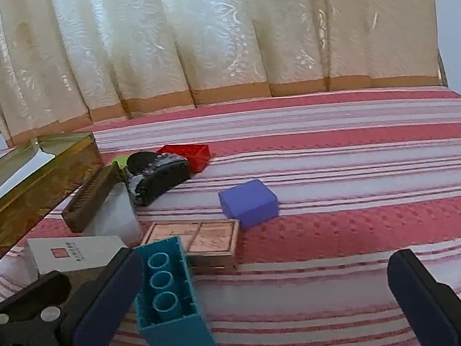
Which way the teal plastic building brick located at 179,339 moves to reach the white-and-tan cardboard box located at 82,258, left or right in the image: left.
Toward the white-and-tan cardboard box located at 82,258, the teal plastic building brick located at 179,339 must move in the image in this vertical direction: up.
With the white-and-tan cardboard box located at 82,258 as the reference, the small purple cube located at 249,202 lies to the right in the picture.
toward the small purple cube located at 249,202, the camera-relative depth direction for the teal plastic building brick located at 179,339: farther
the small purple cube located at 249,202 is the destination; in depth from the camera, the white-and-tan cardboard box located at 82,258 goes farther
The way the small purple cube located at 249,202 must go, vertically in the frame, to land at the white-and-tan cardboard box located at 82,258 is down.
